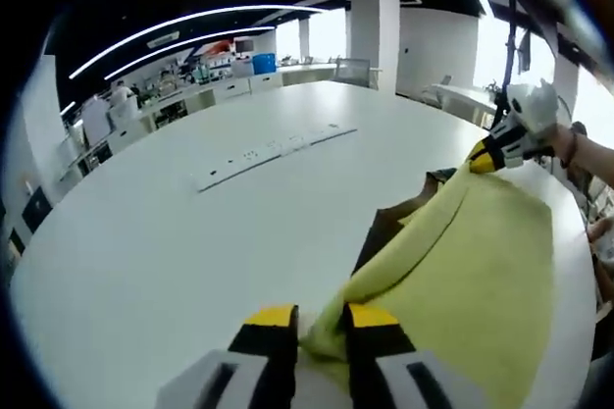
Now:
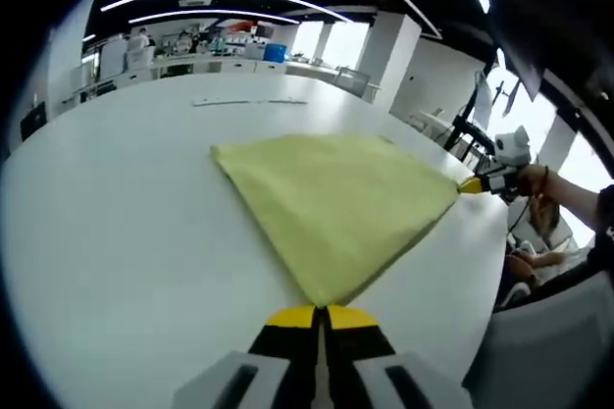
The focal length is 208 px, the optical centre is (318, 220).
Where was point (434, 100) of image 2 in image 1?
[437, 68]
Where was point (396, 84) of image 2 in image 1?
[394, 61]
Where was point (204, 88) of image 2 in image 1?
[204, 140]
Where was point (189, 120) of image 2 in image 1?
[205, 236]
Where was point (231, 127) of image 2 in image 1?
[295, 248]
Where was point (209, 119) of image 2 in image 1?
[239, 226]
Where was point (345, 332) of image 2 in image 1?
on the gripper
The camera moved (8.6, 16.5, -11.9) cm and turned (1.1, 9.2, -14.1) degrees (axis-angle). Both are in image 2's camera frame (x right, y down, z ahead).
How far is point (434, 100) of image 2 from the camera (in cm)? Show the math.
Same point in image 1: (437, 68)
Lens distortion: too large to triangulate
Estimated depth ≈ 345.6 cm
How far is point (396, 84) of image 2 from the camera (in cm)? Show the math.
Same point in image 1: (394, 61)
Lens distortion: too large to triangulate
Estimated depth ≈ 347.9 cm
